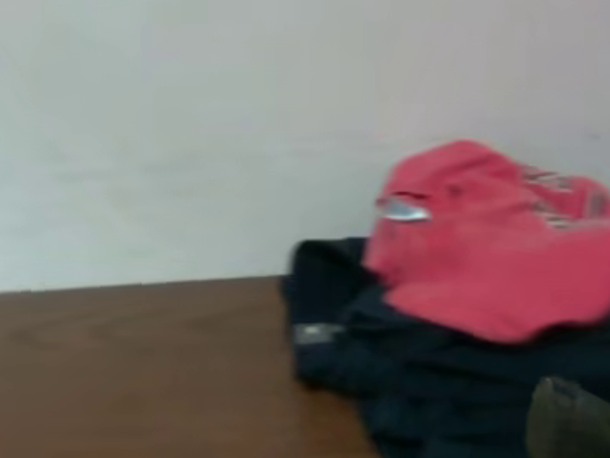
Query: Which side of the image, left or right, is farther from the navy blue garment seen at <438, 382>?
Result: left
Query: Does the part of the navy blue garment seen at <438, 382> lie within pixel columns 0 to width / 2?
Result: no
